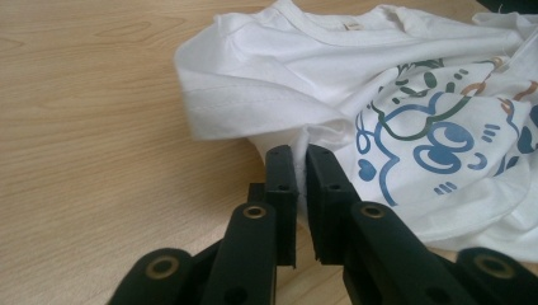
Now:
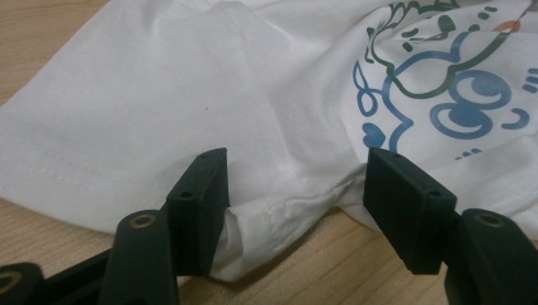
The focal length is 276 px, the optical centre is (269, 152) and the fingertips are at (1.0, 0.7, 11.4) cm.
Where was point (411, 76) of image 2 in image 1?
[398, 123]
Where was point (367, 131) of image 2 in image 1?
[362, 166]
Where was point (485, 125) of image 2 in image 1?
[455, 164]
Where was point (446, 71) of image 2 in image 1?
[425, 121]
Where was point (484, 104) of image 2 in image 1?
[454, 148]
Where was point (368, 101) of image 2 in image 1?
[363, 141]
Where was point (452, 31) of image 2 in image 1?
[429, 88]
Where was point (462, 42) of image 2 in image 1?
[437, 100]
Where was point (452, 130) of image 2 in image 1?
[430, 165]
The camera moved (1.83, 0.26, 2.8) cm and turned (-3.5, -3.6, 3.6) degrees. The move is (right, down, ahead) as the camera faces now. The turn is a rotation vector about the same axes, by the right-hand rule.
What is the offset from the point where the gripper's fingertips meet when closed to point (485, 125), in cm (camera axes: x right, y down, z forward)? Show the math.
In image 1: (455, 164)
Lens distortion: small
Without the rotation = (455, 164) rotated by (3.5, 3.6, -3.6) degrees = (481, 134)
Shift in y = 134 - 125 = 9 px, too small to triangulate
Depth ≈ 11.3 cm
Right of the camera = (x - centre x) * depth / focal length = (485 - 269) * 11.3 / 276 = 8.8 cm
Down from the camera = (y - centre y) * depth / focal length = (125 - 152) * 11.3 / 276 = -1.1 cm
Offset = (right, down, depth) - fingertips = (8.8, -1.1, 11.3) - (1.0, 0.7, 11.4) = (7.8, -1.8, -0.1) cm
Would the fingertips close on that exact spot? no
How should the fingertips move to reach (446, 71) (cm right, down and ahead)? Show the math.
In image 1: (425, 121)
Lens distortion: small
Without the rotation = (425, 121) rotated by (3.5, 3.6, -3.6) degrees = (448, 91)
Shift in y = 91 - 71 = 20 px
Pixels from centre = 91 - 152 = -61 px
Depth = (focal length * move down - pixels from centre * move ahead) / shift = (276 * 0.26 - (-61) * 2.8) / 20 = (71.76 - (-170.8)) / 20 = 242.56 / 20 = 12.1 cm
Right of the camera = (x - centre x) * depth / focal length = (446 - 269) * 12.1 / 276 = 7.8 cm
Down from the camera = (y - centre y) * depth / focal length = (71 - 152) * 12.1 / 276 = -3.6 cm
Offset = (right, down, depth) - fingertips = (7.8, -3.6, 12.1) - (1.0, 0.7, 11.4) = (6.8, -4.3, 0.7) cm
Would the fingertips close on that exact spot? no
